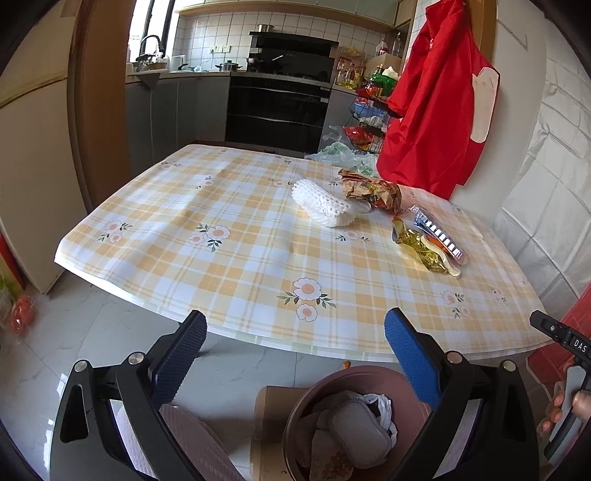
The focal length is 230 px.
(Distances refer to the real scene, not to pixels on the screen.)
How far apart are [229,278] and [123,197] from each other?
1.121ft

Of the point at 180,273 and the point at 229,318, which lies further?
the point at 180,273

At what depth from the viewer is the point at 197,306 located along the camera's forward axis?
253mm

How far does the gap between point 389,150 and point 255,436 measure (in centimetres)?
112.9

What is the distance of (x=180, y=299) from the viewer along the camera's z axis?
0.26 meters

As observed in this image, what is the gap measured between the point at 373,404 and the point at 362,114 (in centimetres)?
151.5

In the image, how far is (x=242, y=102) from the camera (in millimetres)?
1730

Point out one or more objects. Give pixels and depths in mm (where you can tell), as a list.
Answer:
- red garment (436, 104): 498 mm
- black oven (277, 107): 1754 mm
- white foam net sleeve (321, 204)
- crumpled brown-and-red paper wrapper (369, 189): 465 mm
- table (155, 237): 323 mm

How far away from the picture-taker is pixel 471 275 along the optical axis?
0.40 m

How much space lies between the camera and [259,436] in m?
0.40

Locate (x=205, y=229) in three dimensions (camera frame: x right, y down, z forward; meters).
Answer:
(-0.147, -0.027, 0.360)

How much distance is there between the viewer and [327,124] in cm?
179.3

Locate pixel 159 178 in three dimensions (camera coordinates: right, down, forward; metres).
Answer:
(-0.329, -0.166, 0.470)

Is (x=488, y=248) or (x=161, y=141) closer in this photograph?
(x=488, y=248)

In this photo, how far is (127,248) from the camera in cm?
29.1

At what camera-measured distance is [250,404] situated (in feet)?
1.82

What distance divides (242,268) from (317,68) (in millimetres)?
2390
